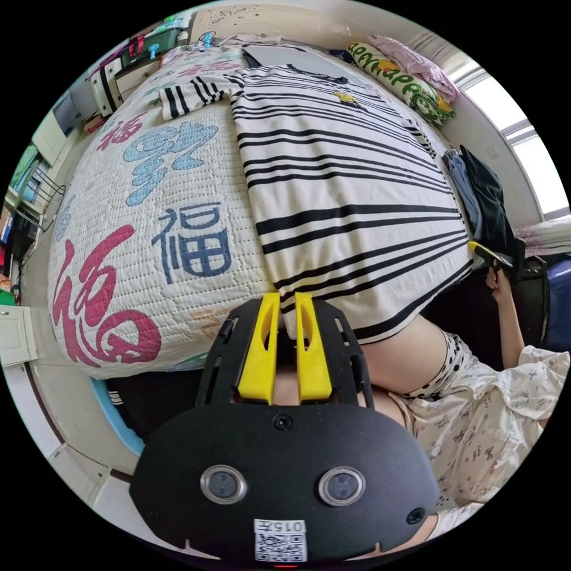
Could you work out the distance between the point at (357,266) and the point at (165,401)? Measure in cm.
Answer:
50.6 centimeters
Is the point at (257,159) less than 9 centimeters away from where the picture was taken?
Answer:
No
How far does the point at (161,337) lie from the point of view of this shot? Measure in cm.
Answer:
16.5 centimeters
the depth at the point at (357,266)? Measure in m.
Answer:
0.200 meters
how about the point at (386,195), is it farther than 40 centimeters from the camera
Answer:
No
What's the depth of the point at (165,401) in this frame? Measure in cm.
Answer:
29.0 centimeters
